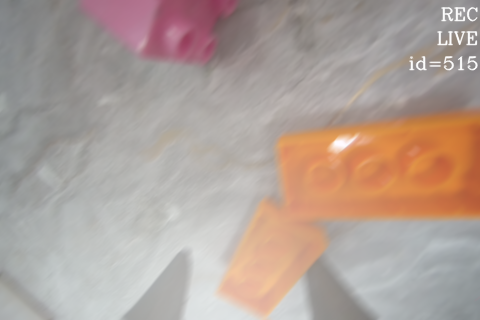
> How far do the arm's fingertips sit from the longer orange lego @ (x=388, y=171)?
roughly 76 mm
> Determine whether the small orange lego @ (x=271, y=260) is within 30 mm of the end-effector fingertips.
yes
